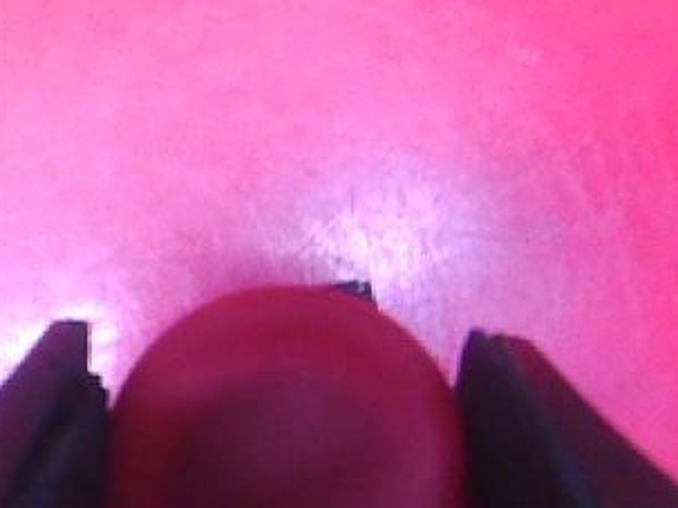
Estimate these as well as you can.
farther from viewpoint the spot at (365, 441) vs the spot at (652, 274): the spot at (652, 274)
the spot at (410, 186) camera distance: 18.7 cm
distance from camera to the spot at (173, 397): 11.0 cm
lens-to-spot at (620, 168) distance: 19.0 cm
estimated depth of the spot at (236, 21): 18.7 cm
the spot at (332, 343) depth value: 11.2 cm
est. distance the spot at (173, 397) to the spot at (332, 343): 1.7 cm
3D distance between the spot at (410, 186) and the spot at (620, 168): 3.6 cm
